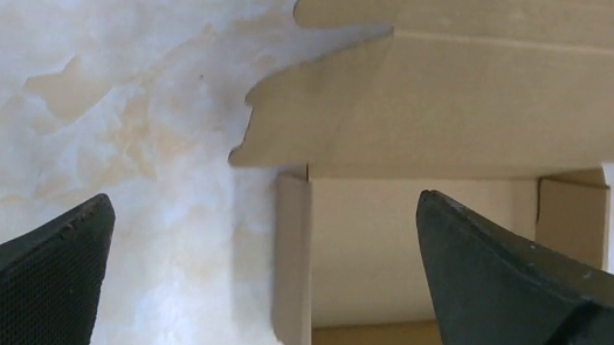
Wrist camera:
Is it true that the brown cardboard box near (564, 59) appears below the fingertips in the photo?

No.

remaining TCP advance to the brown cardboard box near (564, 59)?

6.2 centimetres.

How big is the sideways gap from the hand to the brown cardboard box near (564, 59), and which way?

11.0 centimetres right.

